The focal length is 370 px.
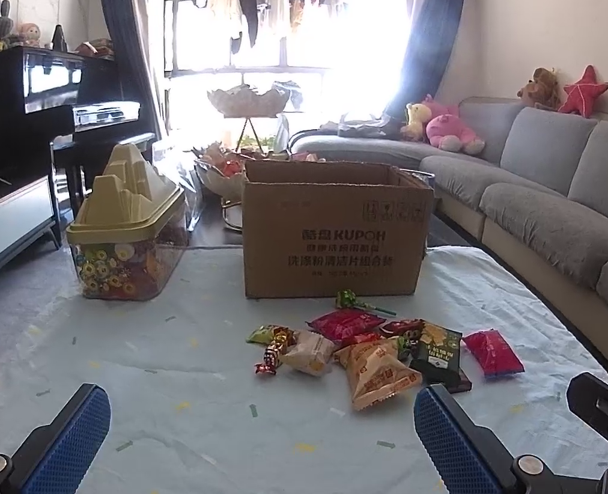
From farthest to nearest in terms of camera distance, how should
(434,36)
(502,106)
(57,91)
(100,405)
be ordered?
(434,36) → (502,106) → (57,91) → (100,405)

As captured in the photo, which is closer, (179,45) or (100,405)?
(100,405)

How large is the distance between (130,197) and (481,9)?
3342mm

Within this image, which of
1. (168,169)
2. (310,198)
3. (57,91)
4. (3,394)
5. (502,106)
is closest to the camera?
(3,394)

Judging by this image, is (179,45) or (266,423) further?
(179,45)

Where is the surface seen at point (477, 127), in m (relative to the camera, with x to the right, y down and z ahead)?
(1.280, -0.888, 2.392)

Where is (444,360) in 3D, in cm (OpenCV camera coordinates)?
(13.7, 10.5, 32.6)

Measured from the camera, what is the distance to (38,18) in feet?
5.294

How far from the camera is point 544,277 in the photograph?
41.86 inches

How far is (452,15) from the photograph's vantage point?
250.6cm

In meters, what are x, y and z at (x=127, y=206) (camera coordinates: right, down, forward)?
(-0.212, -0.053, 0.412)

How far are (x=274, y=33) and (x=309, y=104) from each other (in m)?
1.283

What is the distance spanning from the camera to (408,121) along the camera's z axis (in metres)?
2.679

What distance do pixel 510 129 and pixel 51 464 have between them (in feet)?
8.472

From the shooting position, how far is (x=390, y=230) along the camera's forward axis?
0.445 m

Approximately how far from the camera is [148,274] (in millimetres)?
438

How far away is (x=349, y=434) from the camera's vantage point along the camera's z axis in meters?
0.267

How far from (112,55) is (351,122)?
190.5 centimetres

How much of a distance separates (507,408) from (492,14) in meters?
3.206

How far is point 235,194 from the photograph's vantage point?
67.2cm

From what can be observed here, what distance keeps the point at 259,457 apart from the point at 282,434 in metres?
0.030

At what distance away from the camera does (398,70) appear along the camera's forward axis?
271.1 cm

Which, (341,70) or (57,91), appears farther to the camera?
(341,70)
